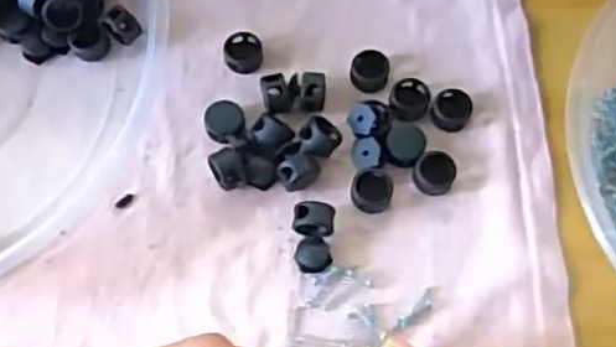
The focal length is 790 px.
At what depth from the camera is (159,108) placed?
1.126 ft

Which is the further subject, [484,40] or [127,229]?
[484,40]

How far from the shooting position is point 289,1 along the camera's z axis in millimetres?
364

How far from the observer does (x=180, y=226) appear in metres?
0.325

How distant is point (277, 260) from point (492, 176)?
98 mm

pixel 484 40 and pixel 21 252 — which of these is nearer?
pixel 21 252

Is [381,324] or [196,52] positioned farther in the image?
[196,52]

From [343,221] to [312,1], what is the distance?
10.8cm

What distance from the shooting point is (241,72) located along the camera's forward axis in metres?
0.349

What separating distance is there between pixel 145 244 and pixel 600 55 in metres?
0.202

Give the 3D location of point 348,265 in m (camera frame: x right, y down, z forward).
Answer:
(0.016, 0.037, 0.320)

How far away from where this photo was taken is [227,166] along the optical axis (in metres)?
0.324

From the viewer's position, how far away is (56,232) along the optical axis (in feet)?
1.055

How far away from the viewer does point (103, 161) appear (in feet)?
1.100

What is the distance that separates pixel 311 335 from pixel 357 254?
0.038 meters

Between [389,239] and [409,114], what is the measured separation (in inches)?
2.24

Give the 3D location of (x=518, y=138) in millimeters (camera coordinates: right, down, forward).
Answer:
(91, -15, 341)

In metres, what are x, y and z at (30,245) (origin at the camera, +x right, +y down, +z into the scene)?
(-0.114, 0.030, 0.319)

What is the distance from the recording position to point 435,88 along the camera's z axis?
1.126ft

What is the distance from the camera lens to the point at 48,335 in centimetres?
30.6
